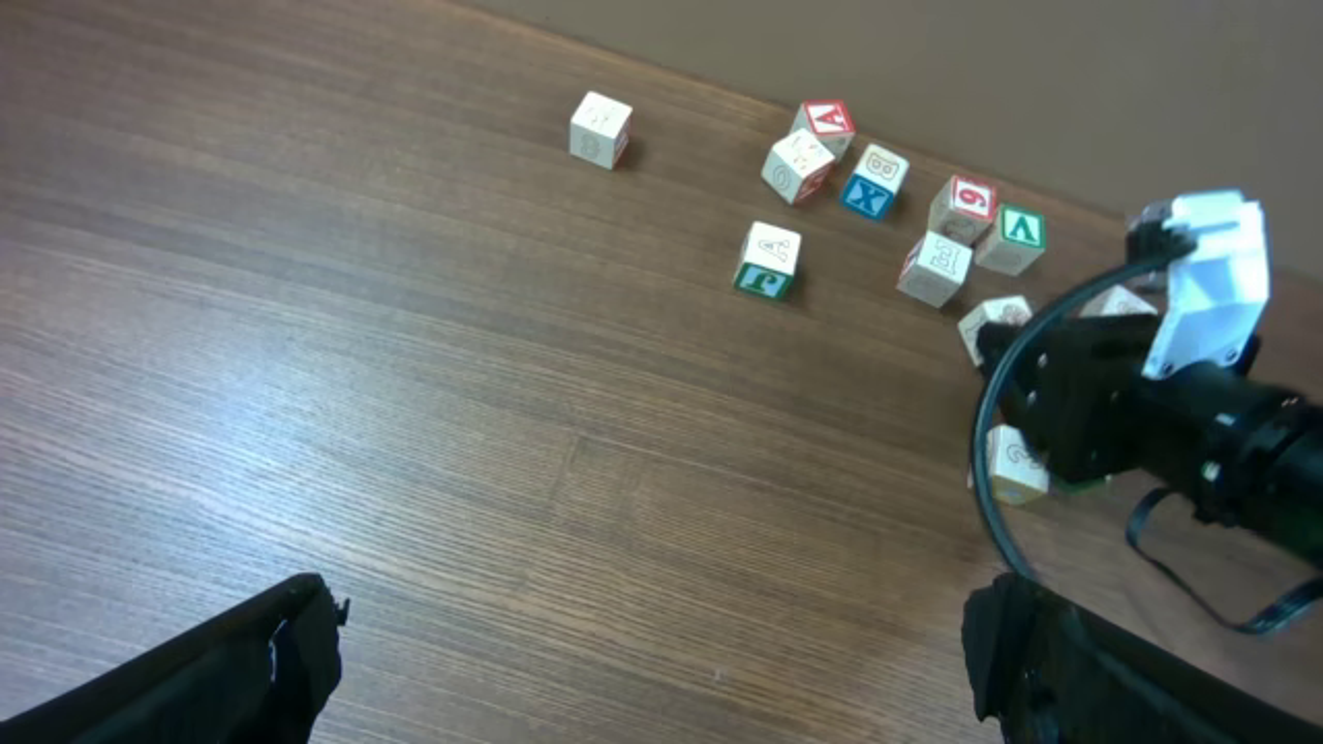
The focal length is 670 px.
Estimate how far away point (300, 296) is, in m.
0.371
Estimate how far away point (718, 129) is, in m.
0.467
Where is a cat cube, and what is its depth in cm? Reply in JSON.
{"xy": [796, 166], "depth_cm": 42.3}
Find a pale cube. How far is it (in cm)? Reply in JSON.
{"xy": [962, 213], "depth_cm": 42.5}
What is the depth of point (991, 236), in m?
0.432
